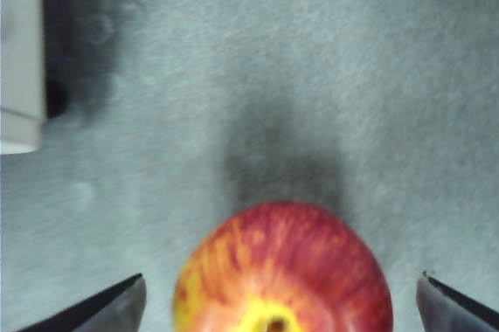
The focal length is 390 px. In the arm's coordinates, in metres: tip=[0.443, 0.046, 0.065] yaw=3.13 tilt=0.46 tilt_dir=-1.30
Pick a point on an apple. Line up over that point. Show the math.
Apple: at (284, 306)
Spot straight below the gripper: (286, 284)
Error right in the image ≈ 0.002 m
Error up in the image ≈ -0.003 m
Image right, in the arm's axes = (cos(yaw), sin(yaw)) = (cos(3.13), sin(3.13)) = (-1.000, 0.012)
Image up, in the arm's axes = (-sin(yaw), cos(yaw)) = (-0.012, -1.000)
Move = error right · image right + error up · image up = 0.002 · (-1.000, 0.012) + (-0.003) · (-0.012, -1.000) = (-0.002, 0.003) m
Goal = tip + move = (0.443, 0.046) + (-0.002, 0.003) = (0.441, 0.049) m
Length of the move = √((-0.002)² + 0.003²) = 0.004 m
Lined up before moving (within 0.02 m)? 0.004 < 0.02, so yes
